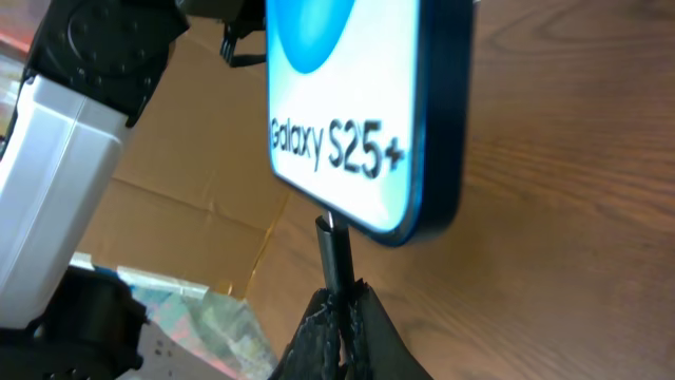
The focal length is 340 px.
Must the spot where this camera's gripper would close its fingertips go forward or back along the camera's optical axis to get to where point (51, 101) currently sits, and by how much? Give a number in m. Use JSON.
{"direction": "forward", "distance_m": 0.092}

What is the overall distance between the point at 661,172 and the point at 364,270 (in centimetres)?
41.1

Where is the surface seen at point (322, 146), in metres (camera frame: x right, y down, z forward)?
(-0.002, -0.008, 0.066)

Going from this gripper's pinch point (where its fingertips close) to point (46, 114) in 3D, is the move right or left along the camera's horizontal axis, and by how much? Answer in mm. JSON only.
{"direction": "left", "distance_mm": 159}

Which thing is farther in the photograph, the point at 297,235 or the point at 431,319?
the point at 297,235

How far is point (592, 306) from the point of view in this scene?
31.5 centimetres

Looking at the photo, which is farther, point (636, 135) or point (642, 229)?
point (636, 135)

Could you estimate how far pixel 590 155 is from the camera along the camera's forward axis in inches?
14.36

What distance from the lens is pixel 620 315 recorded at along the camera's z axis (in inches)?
11.64

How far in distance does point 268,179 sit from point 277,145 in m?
0.916

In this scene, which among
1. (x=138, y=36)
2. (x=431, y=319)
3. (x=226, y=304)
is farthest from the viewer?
(x=226, y=304)

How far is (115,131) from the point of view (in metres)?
0.205

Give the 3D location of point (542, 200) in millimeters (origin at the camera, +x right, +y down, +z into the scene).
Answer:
(239, 13, 389)

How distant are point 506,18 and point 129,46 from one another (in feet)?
1.850

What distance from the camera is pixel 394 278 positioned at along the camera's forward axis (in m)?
0.532

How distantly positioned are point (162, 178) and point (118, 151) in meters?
0.736

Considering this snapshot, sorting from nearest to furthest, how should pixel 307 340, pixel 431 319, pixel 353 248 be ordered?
pixel 307 340 → pixel 431 319 → pixel 353 248

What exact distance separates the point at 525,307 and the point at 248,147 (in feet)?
2.547

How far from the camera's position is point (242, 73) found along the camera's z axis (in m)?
0.907

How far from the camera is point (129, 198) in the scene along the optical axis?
0.860 m

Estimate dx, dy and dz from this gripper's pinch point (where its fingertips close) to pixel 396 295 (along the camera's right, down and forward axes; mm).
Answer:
(94, 126, 422)

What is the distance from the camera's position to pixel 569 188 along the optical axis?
0.370 meters

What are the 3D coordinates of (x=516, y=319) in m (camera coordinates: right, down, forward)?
(0.195, 0.140, 0.365)

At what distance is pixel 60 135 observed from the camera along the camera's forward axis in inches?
7.66

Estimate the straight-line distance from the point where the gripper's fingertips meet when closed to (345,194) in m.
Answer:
0.049

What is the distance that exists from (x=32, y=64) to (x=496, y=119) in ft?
1.637

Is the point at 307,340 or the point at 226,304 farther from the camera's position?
the point at 226,304
